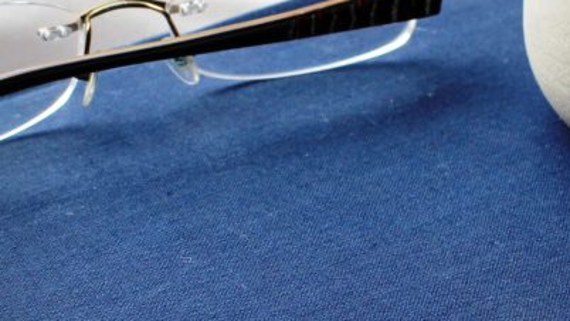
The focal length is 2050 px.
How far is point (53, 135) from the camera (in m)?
0.41
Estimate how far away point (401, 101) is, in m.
0.42
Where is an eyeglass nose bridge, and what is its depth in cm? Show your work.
Position in the image: (125, 6)
Endpoints: (84, 44), (173, 22)
Size in pixels = sqrt((173 - 84)^2 + (44 - 22)^2) = 92 px
Physical size: about 1.9 cm
Depth = focal length * physical size / size in pixels = 2050 * 1.9 / 92 = 42.3 cm
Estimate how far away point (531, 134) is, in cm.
40.9
